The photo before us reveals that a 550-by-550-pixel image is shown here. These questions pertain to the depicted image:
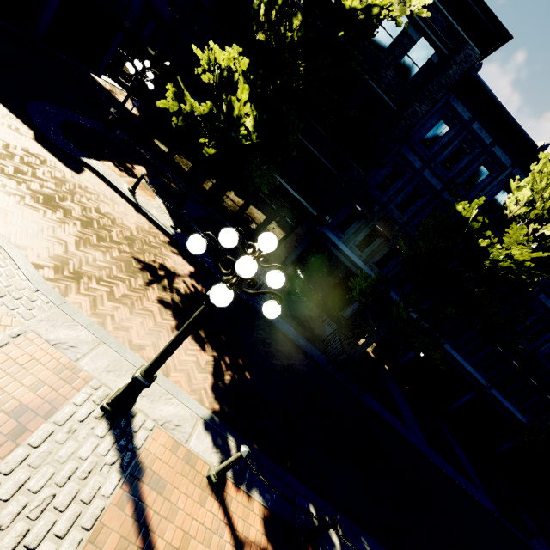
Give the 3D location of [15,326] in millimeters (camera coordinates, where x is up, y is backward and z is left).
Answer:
(-784, -4145, 3905)

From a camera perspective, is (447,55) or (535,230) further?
(447,55)

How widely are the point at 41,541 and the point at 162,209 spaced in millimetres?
10140

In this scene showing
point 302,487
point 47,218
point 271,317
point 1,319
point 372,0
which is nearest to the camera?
point 271,317

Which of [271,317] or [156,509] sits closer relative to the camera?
[271,317]

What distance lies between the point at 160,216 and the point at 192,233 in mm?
1472

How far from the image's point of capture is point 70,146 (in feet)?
32.0

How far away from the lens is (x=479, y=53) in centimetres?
1259

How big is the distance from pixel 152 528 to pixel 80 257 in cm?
541

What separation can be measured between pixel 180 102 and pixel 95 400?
15.2 meters

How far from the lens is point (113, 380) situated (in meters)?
4.60

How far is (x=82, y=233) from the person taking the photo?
695 centimetres

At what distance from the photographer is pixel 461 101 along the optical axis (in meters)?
13.5

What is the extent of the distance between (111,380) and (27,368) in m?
1.12

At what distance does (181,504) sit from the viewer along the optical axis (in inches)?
157

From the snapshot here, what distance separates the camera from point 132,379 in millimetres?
3975

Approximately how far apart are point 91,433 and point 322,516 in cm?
478

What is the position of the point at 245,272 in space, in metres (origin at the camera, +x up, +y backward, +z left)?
(0.02, -2.96, 0.32)

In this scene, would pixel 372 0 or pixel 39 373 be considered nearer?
pixel 39 373

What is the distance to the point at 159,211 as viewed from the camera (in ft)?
35.3

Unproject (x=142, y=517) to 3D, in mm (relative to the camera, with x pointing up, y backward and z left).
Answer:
(-3166, -3586, 1731)

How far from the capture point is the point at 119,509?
3.49 meters

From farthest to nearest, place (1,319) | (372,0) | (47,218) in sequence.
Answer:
(372,0)
(47,218)
(1,319)
